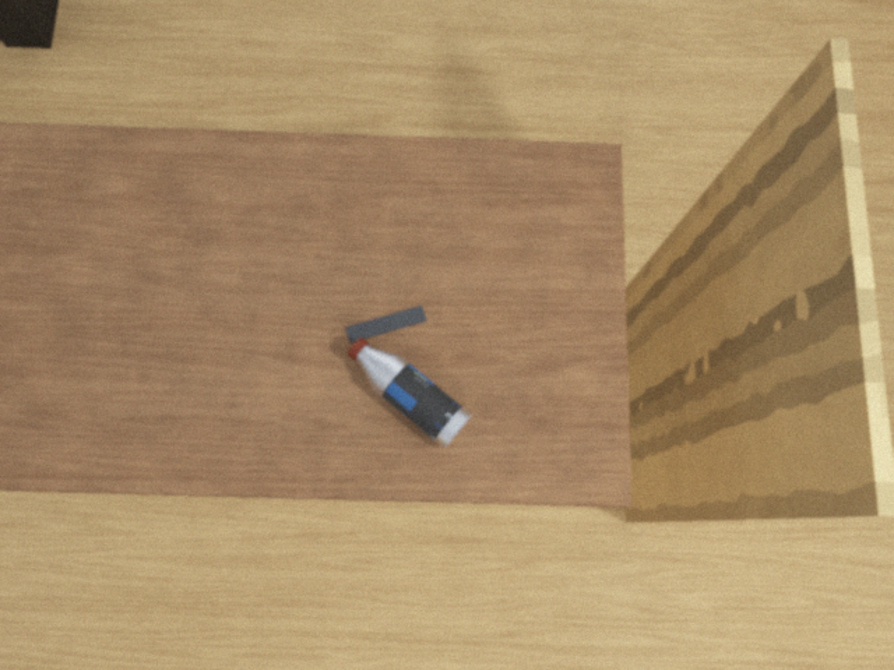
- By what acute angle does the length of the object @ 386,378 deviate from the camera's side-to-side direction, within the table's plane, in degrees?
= 39
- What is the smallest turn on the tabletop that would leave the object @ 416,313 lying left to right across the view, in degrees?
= 17
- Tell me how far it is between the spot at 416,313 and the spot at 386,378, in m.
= 0.12
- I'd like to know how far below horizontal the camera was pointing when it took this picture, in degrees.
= 76
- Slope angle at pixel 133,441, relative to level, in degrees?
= 0
